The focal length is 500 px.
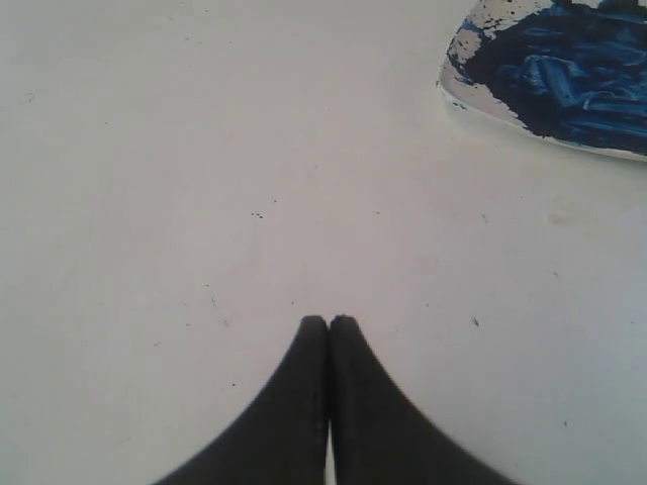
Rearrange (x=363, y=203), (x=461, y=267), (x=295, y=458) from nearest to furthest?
(x=295, y=458) < (x=461, y=267) < (x=363, y=203)

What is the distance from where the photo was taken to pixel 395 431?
7.1cm

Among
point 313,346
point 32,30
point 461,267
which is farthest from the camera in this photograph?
point 32,30

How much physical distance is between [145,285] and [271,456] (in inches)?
8.81

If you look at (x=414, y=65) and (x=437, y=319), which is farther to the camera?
(x=414, y=65)

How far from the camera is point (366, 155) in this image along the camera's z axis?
1.138ft

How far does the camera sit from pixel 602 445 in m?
0.201

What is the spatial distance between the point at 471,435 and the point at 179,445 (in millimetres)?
120

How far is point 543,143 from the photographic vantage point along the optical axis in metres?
0.348

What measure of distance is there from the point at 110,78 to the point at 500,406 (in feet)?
1.324

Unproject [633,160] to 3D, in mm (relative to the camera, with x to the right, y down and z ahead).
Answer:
(205, -40, 331)

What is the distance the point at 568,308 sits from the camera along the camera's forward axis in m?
0.249

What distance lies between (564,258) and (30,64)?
47.7 centimetres

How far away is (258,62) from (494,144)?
0.741ft

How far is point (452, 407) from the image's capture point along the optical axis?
0.702 feet

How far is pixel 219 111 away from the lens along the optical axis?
396mm

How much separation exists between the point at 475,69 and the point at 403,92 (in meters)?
0.062

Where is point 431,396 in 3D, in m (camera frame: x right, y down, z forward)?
(0.048, 0.077, 0.218)

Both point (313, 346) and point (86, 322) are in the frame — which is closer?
point (313, 346)

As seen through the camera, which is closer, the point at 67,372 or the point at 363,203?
the point at 67,372

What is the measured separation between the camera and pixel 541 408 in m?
0.213

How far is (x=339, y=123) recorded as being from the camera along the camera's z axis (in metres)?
0.377

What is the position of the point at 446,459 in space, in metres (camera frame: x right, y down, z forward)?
(0.016, 0.031, 0.065)
